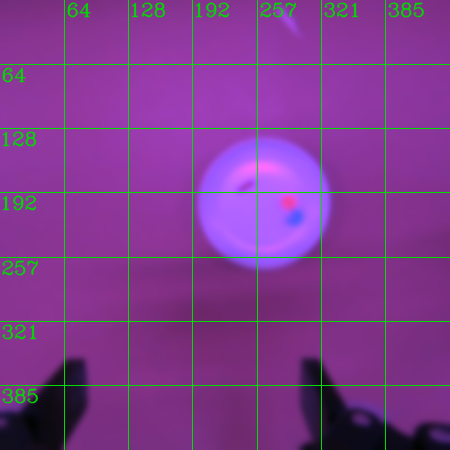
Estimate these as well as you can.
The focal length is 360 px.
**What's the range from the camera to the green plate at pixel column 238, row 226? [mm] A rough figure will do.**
574 mm

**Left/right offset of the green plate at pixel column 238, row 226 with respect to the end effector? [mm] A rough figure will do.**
43 mm right

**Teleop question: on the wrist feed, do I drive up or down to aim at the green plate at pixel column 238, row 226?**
up

